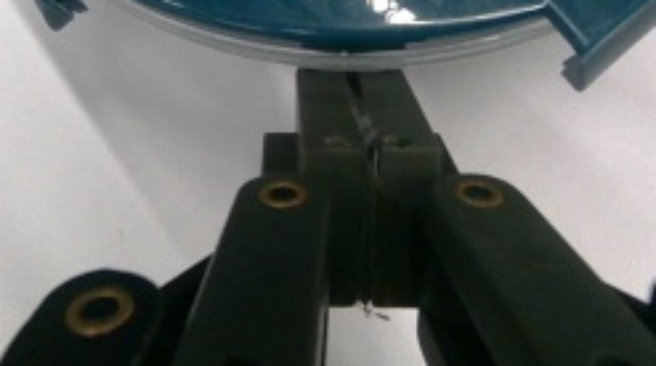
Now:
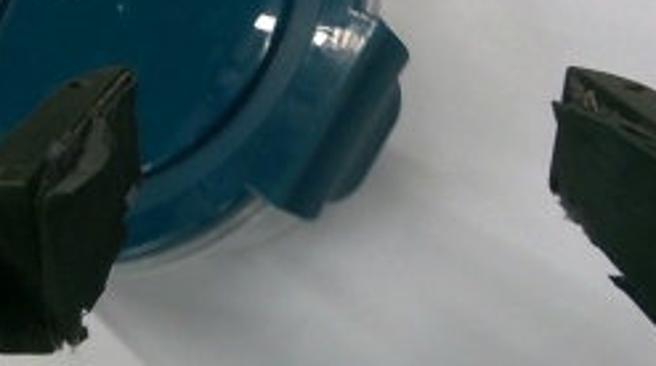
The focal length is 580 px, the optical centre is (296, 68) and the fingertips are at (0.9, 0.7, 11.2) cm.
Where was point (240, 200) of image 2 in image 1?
[515, 19]
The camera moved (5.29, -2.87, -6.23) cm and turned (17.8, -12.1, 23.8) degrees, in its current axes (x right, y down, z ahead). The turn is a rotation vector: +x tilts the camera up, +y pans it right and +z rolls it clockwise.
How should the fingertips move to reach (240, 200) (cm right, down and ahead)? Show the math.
Same point in image 1: (515, 19)
Lens distortion: small
Corrected for the turn = (515, 19) rotated by (-17.8, 12.1, -23.8) degrees = (660, 79)
Parallax in x = 660 - 240 = 420 px
Pixels from centre = 660 - 296 = 364 px
Depth = (focal length * move right - pixels from centre * move ahead) / parallax = (580 * 5.29 - 364 * (-6.23)) / 420 = (3068.2 - (-2267.72)) / 420 = 5335.92 / 420 = 12.7 cm
Right of the camera = (x - centre x) * depth / focal length = (240 - 296) * 12.7 / 580 = -1.2 cm
Down from the camera = (y - centre y) * depth / focal length = (200 - 68) * 12.7 / 580 = 2.9 cm
From the fingertips = (right, down, depth) - fingertips = (-1.2, 2.9, 12.7) - (0.9, 0.7, 11.2) = (-2.1, 2.2, 1.5) cm
If I closed now, would that point be between the fingertips? no
